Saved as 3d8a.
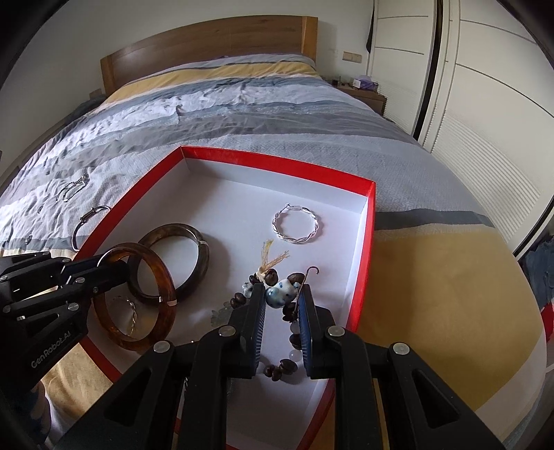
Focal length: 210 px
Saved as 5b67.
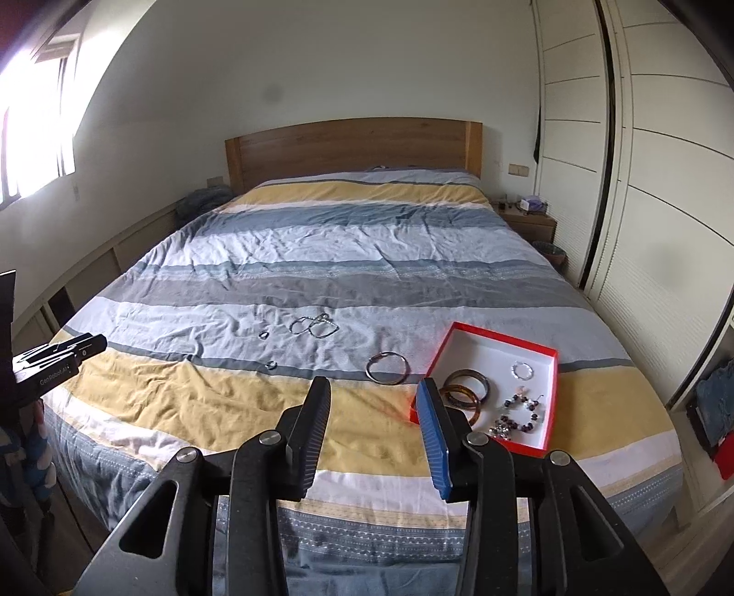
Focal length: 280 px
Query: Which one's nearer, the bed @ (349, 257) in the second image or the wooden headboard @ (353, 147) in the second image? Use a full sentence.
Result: When the bed @ (349, 257) in the second image and the wooden headboard @ (353, 147) in the second image are compared by distance to the camera, the closer is the bed.
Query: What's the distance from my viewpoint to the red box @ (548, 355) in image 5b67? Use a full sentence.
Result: Seen from the camera, the red box @ (548, 355) in image 5b67 lies at a depth of 0.426 m.
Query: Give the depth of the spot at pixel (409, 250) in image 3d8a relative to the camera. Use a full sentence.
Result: From the lens, the spot at pixel (409, 250) in image 3d8a is about 0.157 m away.
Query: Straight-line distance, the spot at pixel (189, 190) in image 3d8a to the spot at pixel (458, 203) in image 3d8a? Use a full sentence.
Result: A string stretched from the spot at pixel (189, 190) in image 3d8a to the spot at pixel (458, 203) in image 3d8a would measure 0.334 m.
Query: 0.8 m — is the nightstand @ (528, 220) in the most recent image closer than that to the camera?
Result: No
